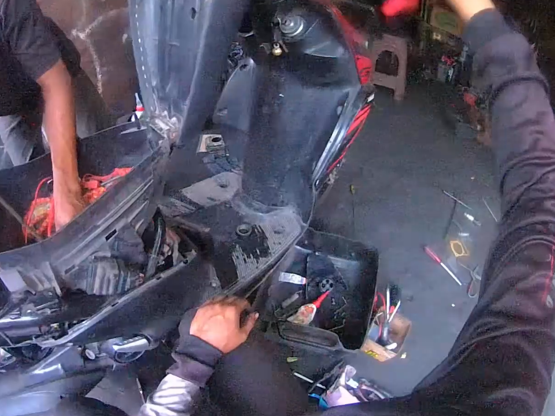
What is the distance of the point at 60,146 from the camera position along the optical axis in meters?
0.373

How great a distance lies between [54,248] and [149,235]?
0.632 ft

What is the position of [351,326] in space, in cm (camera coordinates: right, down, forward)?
(25.1, 38.3, 84.7)

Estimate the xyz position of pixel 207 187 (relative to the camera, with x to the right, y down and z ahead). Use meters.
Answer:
(-0.230, -0.068, 0.914)

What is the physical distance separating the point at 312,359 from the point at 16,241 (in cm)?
84.7

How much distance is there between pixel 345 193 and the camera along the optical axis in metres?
1.243

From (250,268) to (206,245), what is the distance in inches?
5.38

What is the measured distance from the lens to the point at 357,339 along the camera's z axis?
0.805m

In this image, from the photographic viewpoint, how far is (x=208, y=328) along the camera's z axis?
1.444 feet

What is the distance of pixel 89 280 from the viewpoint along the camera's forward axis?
367 mm

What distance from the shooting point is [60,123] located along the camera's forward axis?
369mm

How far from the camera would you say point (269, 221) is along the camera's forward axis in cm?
82.8

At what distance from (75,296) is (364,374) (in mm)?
845

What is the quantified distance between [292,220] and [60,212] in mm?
622

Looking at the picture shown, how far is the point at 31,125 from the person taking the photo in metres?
0.577

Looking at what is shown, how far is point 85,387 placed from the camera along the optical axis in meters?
0.472

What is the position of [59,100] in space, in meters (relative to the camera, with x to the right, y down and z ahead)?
(-0.378, -0.189, 0.361)
